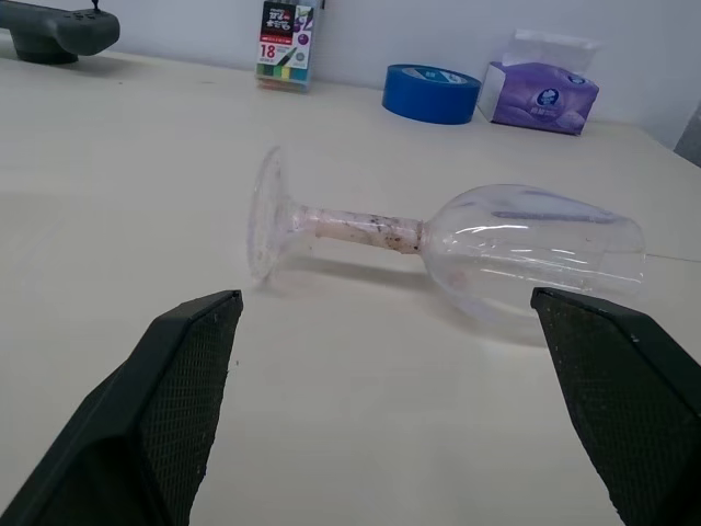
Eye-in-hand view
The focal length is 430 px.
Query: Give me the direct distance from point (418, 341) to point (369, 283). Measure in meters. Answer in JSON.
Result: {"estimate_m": 0.043}
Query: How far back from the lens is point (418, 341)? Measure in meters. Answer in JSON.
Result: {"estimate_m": 0.197}
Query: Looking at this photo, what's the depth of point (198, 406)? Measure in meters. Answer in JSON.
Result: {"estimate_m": 0.075}
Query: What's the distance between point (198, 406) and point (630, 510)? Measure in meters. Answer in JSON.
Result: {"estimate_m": 0.073}
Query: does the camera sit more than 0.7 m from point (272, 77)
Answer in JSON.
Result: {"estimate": false}
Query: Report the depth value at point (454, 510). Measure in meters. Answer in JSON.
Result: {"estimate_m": 0.132}
